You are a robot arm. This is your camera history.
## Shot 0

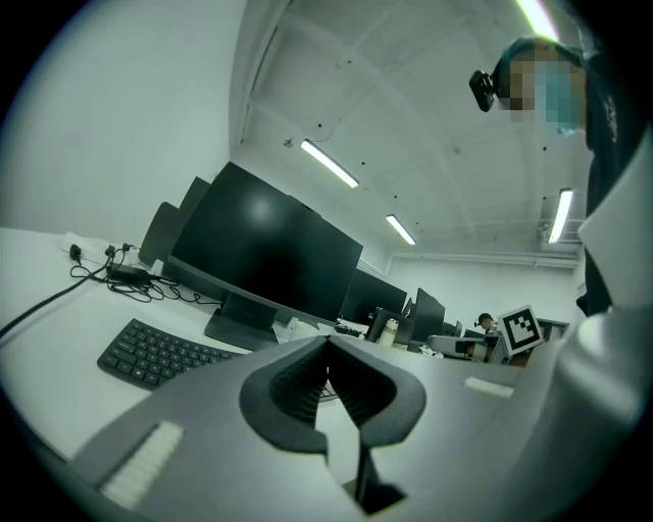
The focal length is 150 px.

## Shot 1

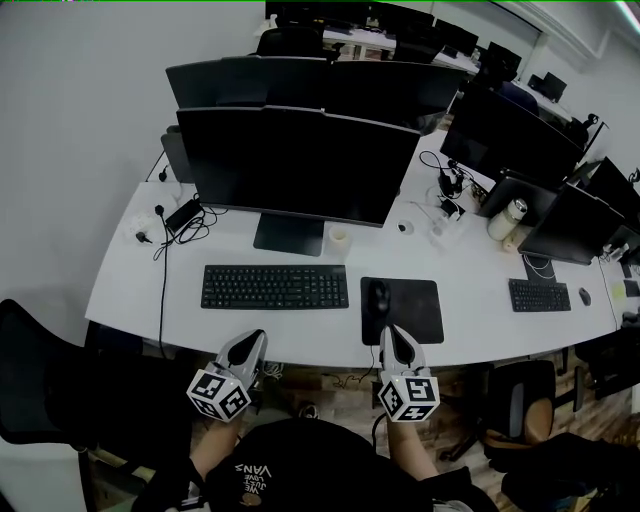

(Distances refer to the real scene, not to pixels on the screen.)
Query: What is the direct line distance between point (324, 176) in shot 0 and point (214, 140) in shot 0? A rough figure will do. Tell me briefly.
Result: Somewhere around 2.5 m.
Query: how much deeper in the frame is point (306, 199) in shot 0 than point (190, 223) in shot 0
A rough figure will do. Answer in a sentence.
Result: Point (306, 199) in shot 0 sits 3.3 m further back.
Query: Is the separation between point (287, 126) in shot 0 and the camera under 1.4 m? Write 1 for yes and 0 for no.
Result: 0
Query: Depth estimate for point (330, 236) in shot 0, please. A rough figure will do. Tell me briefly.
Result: Maybe 0.5 m.
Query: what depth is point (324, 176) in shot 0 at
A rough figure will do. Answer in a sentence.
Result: Its depth is about 3.5 m.
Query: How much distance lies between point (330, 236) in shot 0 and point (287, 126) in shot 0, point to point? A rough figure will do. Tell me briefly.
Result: Somewhere around 3.3 m.
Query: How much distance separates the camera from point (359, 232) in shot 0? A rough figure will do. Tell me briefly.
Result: Depth: 4.3 m.
